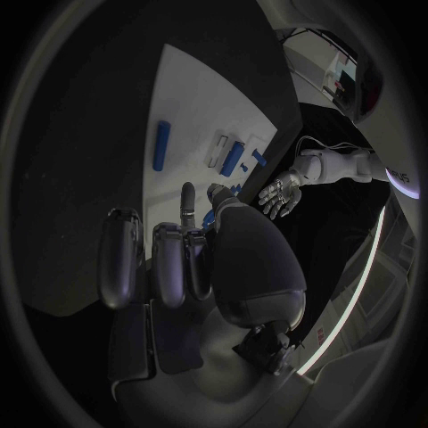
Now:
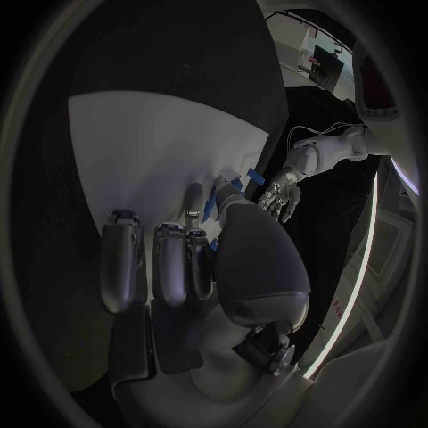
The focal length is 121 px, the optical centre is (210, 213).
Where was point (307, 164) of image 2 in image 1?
[309, 169]
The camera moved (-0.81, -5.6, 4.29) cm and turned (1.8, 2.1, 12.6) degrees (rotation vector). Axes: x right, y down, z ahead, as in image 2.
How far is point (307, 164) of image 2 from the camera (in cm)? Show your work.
Match in image 1: (309, 169)
Lens distortion: too large to triangulate
Depth by eye ~ 30.4 cm
